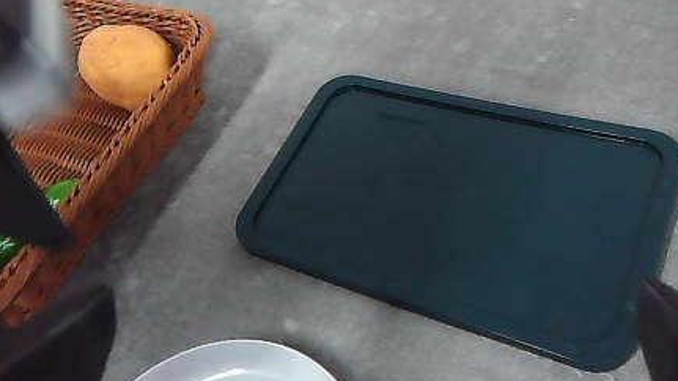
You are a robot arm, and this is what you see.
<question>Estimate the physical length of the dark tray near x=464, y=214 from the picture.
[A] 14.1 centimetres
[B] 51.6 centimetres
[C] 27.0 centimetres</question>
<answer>C</answer>
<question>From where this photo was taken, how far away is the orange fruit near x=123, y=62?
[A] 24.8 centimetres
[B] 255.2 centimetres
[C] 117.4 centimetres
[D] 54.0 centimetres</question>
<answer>D</answer>
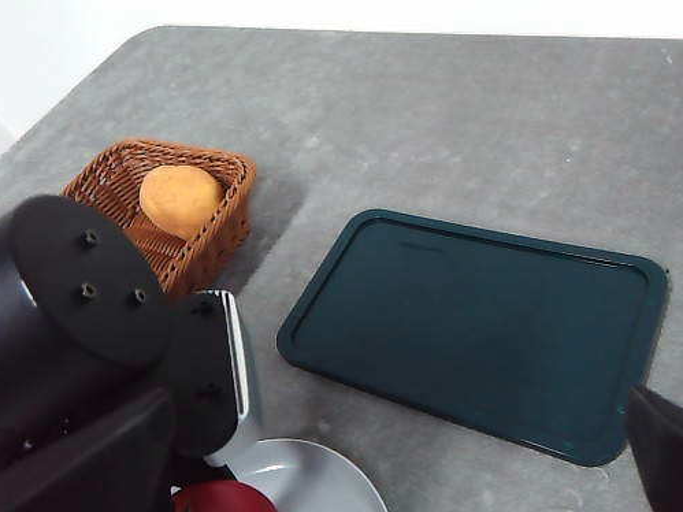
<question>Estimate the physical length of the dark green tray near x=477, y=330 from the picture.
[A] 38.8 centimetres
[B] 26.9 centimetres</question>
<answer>B</answer>
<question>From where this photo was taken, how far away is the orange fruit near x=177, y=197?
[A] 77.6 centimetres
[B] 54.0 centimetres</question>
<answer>B</answer>
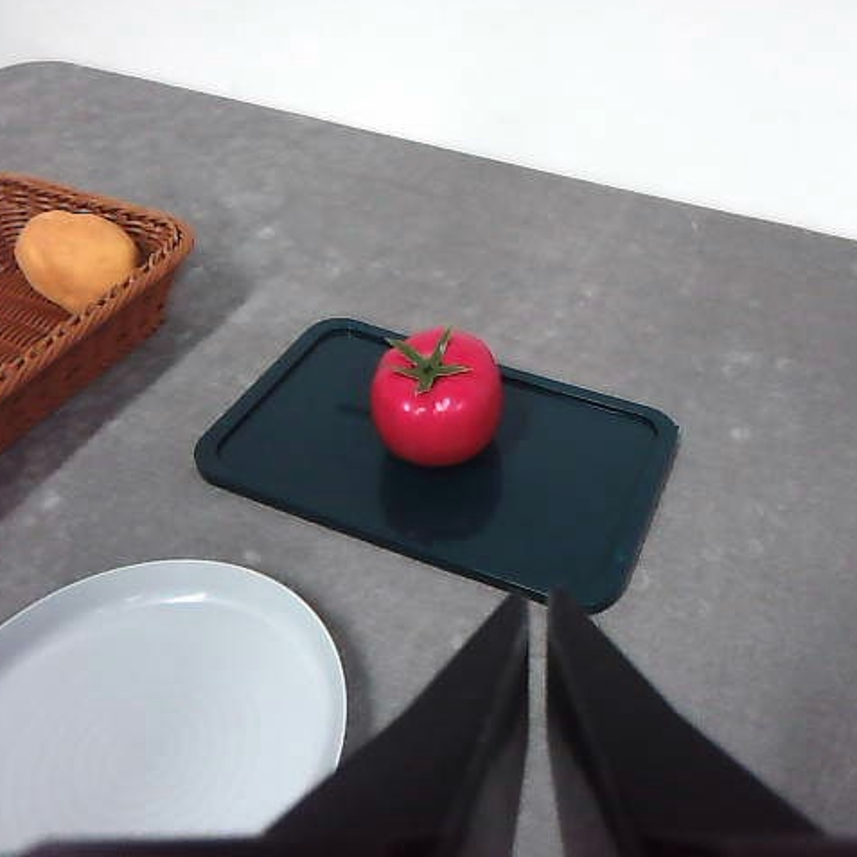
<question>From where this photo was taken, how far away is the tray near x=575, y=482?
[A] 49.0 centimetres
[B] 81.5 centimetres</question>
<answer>A</answer>
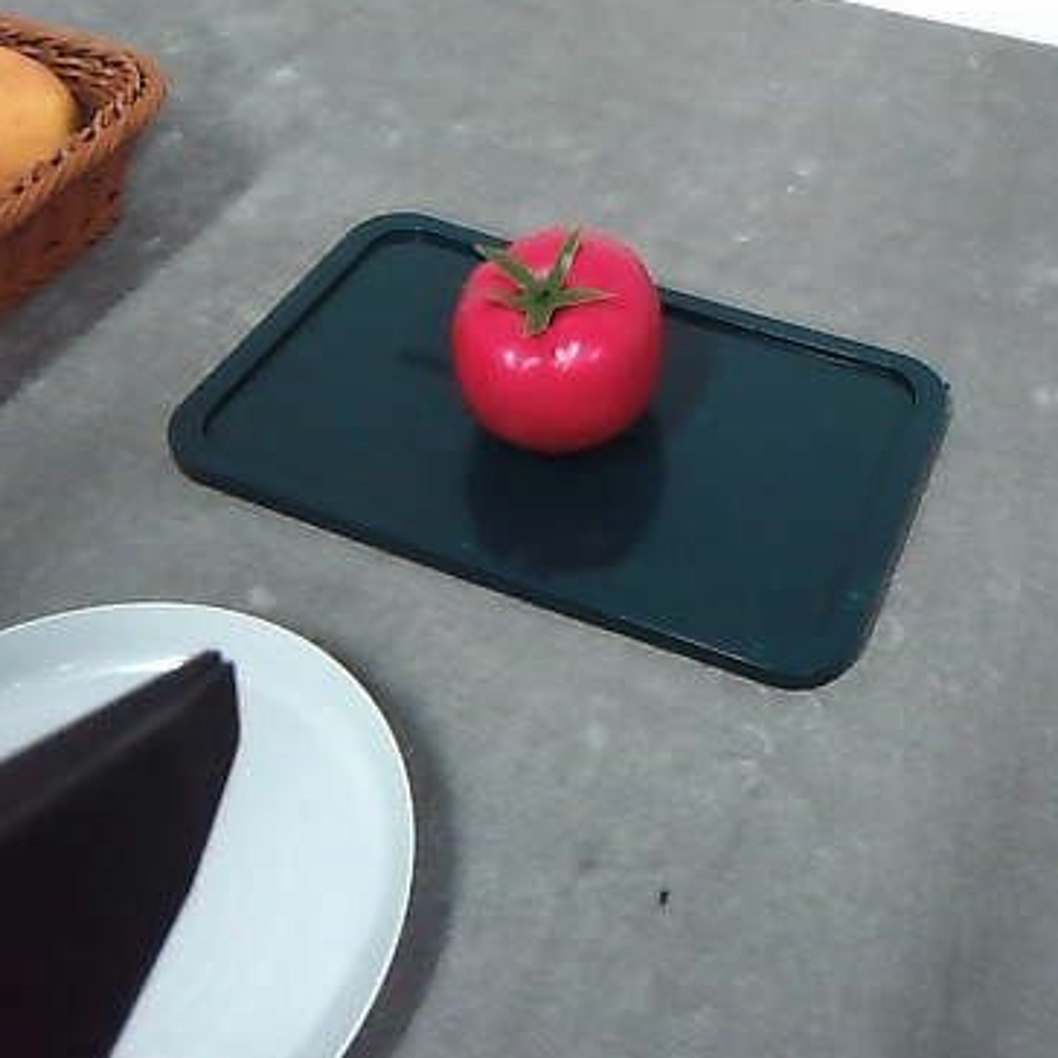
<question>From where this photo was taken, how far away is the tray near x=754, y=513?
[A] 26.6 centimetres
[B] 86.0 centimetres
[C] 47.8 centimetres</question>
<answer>C</answer>
